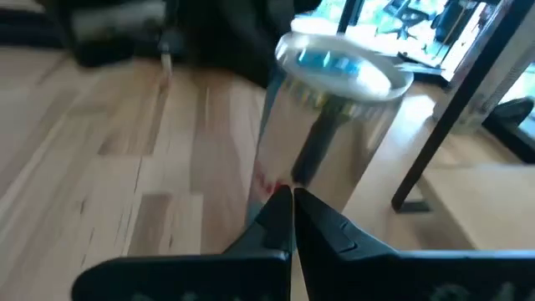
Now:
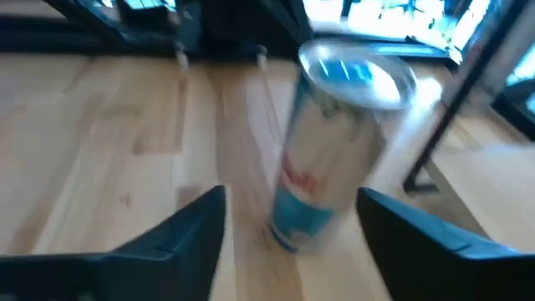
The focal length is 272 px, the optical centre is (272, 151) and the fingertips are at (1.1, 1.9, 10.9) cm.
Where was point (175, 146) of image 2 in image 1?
[146, 149]
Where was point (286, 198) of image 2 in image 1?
[257, 209]
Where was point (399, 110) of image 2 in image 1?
[386, 105]
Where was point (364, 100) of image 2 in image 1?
[343, 89]
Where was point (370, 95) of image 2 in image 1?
[352, 86]
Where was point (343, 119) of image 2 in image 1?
[318, 111]
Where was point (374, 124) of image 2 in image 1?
[356, 120]
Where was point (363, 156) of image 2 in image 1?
[344, 160]
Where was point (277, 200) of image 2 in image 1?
[248, 211]
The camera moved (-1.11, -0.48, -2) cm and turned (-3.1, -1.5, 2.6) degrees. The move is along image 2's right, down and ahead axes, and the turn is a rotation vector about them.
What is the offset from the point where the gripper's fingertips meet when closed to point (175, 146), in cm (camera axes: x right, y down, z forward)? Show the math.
Same point in image 1: (146, 149)
Lens distortion: small
With the camera's turn undone = (146, 149) rotated by (3.1, 1.5, -2.6) degrees = (154, 140)
Disparity in x = 154 - 175 = -21 px
Pixels from centre = 154 - 272 = -118 px
Depth = (focal length * move right - pixels from centre * move ahead) / disparity = (272 * (-1.11) - (-118) * (-2)) / (-21) = (-301.92 - 236) / (-21) = -537.92 / (-21) = 25.6 cm
Right of the camera = (x - centre x) * depth / focal length = (175 - 272) * 25.6 / 272 = -9.1 cm
Down from the camera = (y - centre y) * depth / focal length = (146 - 151) * 25.6 / 272 = -0.5 cm
From the fingertips = (right, down, depth) - fingertips = (-9.1, -0.5, 25.6) - (1.1, 1.9, 10.9) = (-10.2, -2.4, 14.7) cm
Between the fingers? no
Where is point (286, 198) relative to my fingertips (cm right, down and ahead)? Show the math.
Same point in image 1: (257, 209)
Lens distortion: small
With the camera's turn undone = (257, 209) rotated by (3.1, 1.5, -2.6) degrees = (267, 194)
Disparity in x = 267 - 286 = -19 px
Pixels from centre = 267 - 272 = -5 px
Depth = (focal length * move right - pixels from centre * move ahead) / disparity = (272 * (-1.11) - (-5) * (-2)) / (-19) = (-301.92 - 10) / (-19) = -311.92 / (-19) = 16.4 cm
Right of the camera = (x - centre x) * depth / focal length = (286 - 272) * 16.4 / 272 = 0.8 cm
Down from the camera = (y - centre y) * depth / focal length = (198 - 151) * 16.4 / 272 = 2.8 cm
From the fingertips = (right, down, depth) - fingertips = (0.8, 2.8, 16.4) - (1.1, 1.9, 10.9) = (-0.3, 0.9, 5.5) cm
Between the fingers? no
